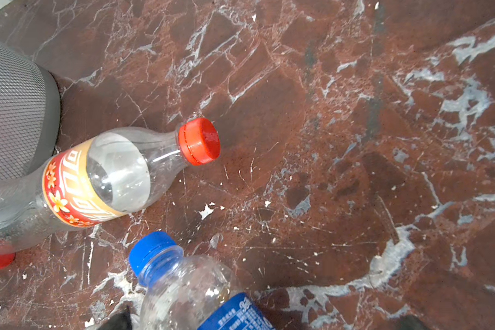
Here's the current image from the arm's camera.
If you swept your gaze across the photo from one side edge to the other, which edge, right or left, should you start from to reach the blue cap @ 157,241 as late as possible?
Answer:
right
Sorting the blue cap @ 157,241 and the bottle @ 108,177 by pixel row counted from the top, largest first, which ends up first in the list: the blue cap @ 157,241 or the bottle @ 108,177?
Answer:
the blue cap
